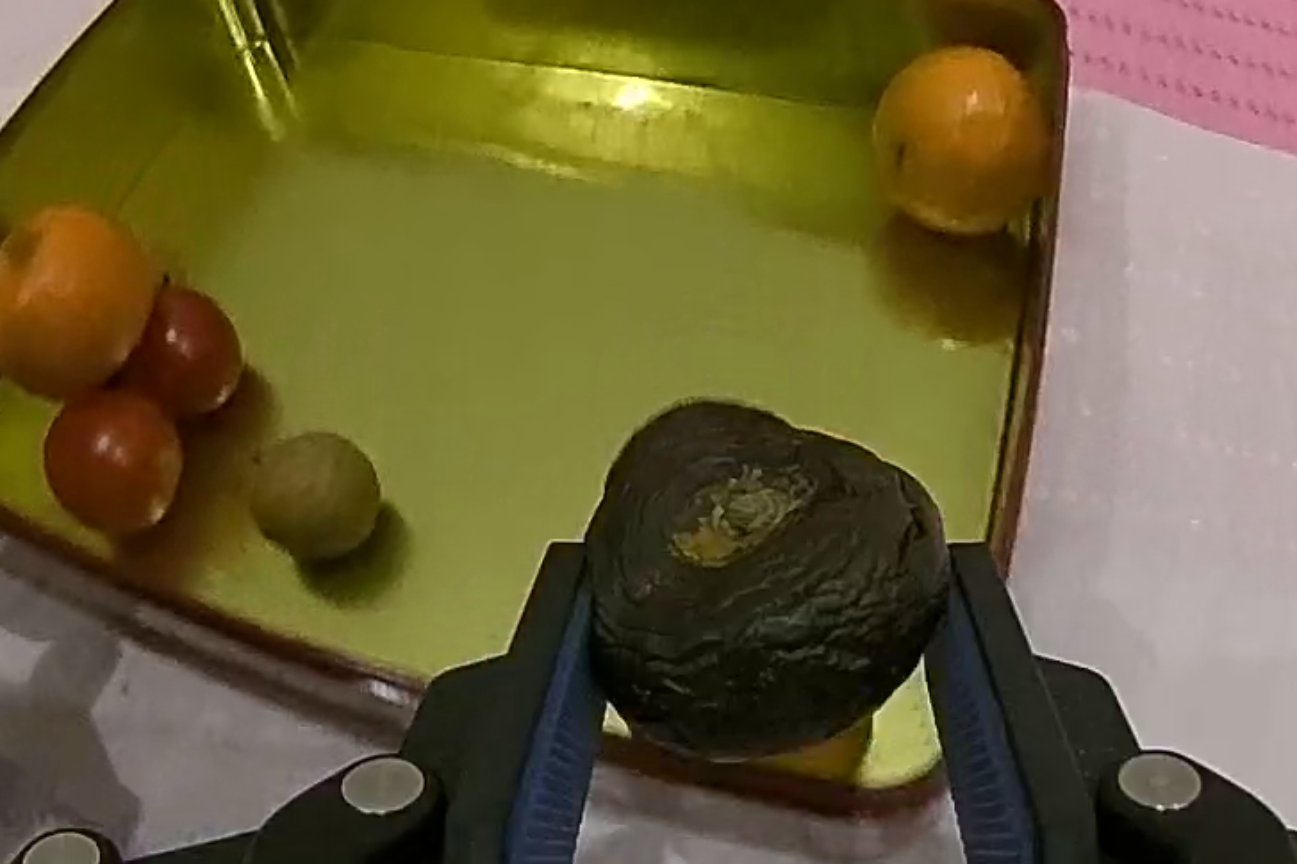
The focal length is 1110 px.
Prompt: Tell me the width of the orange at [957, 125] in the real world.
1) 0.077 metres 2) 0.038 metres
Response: 2

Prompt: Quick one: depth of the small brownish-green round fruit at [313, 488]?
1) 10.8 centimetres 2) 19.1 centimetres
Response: 2

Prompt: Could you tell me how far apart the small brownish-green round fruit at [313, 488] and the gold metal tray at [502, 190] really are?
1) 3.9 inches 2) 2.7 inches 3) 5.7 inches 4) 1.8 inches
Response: 1

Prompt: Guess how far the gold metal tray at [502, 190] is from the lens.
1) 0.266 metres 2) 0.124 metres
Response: 1

